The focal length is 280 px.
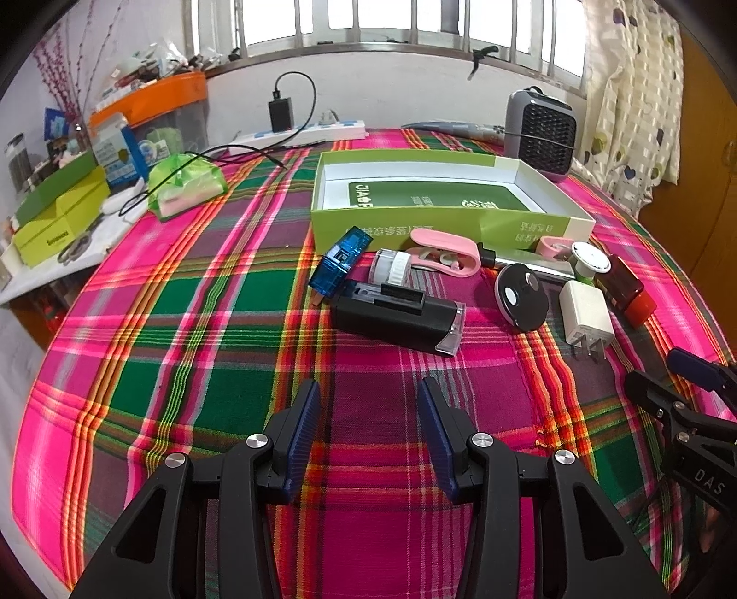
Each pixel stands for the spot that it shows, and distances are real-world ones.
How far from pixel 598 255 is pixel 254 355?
0.236 m

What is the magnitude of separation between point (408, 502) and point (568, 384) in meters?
0.104

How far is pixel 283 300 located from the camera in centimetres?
16.8

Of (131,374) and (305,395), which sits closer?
(305,395)

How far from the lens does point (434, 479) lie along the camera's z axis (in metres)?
0.099

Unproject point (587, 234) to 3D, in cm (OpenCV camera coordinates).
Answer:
(19.6, -7.0, 19.0)

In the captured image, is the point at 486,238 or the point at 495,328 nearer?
the point at 495,328

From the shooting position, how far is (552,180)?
330 millimetres

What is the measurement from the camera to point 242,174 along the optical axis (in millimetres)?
333

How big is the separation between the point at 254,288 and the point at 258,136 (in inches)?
16.19

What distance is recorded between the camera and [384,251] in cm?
15.5

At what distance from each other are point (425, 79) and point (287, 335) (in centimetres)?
71.5

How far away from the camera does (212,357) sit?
140 mm

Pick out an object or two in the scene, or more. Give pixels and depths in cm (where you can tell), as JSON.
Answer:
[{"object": "black disc", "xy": [521, 297], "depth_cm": 14.3}, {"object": "pink clip", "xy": [445, 252], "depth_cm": 17.3}, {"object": "black case", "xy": [396, 316], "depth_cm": 13.3}, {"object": "blue card reader", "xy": [340, 266], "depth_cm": 14.1}, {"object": "red cap", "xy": [640, 308]}, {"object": "green bag", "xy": [184, 184], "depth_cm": 24.2}]

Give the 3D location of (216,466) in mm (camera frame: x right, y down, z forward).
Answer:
(-44, 45, 66)

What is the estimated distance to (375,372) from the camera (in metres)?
0.134

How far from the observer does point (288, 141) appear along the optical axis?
422 millimetres

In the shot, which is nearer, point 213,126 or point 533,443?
point 533,443
